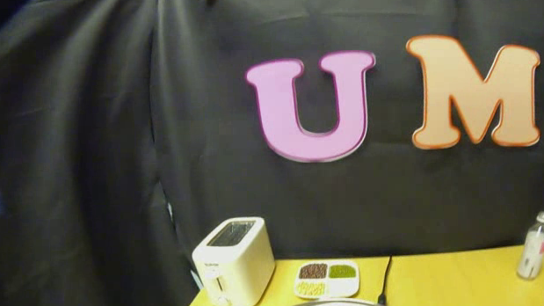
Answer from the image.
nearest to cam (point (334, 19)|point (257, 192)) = point (334, 19)
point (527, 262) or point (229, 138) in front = point (527, 262)
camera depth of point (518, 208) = 503 mm
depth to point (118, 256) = 613 mm
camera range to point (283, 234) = 728 mm
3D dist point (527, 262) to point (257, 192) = 704 mm
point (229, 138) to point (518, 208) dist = 786 mm
